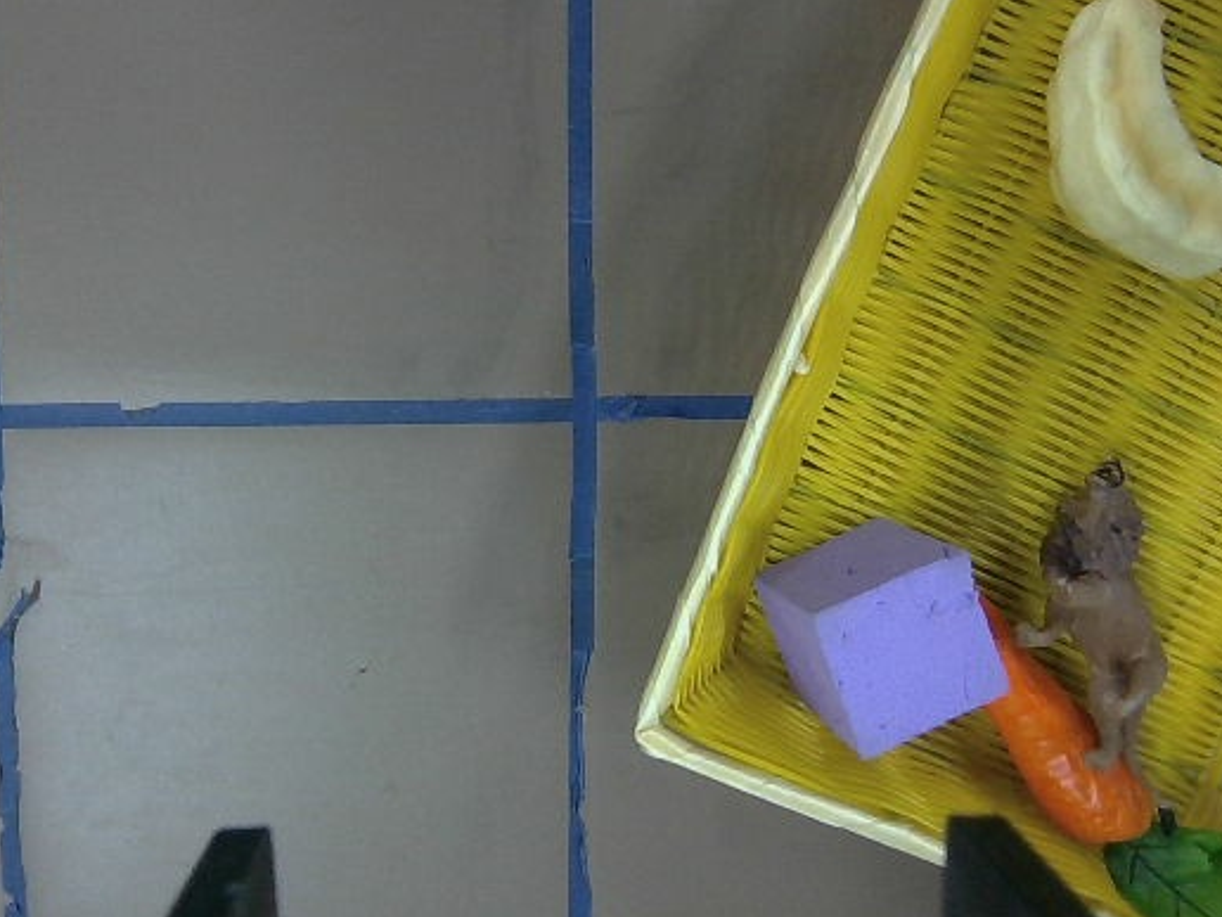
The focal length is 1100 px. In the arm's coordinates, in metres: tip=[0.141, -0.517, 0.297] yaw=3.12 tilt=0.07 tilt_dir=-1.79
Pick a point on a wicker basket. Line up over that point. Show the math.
Wicker basket: at (972, 354)
Going straight down, the gripper lands at: (547, 561)
Gap right in the picture ~ 0.173 m
Gap up in the picture ~ 0.082 m
Picture right, in the arm's axes = (cos(yaw), sin(yaw)) = (cos(3.12), sin(3.12)) = (-1.000, 0.022)
Picture up, in the arm's axes = (-sin(yaw), cos(yaw)) = (-0.022, -1.000)
Move = gap right * picture right + gap up * picture up = 0.173 * (-1.000, 0.022) + 0.082 * (-0.022, -1.000) = (-0.175, -0.078) m
New position = tip + move = (0.141, -0.517) + (-0.175, -0.078) = (-0.034, -0.595) m
Length of the move = sqrt((-0.175)**2 + (-0.078)**2) = 0.192 m
Lined up to begin with (within 0.02 m)? 0.192 >= 0.02, so no
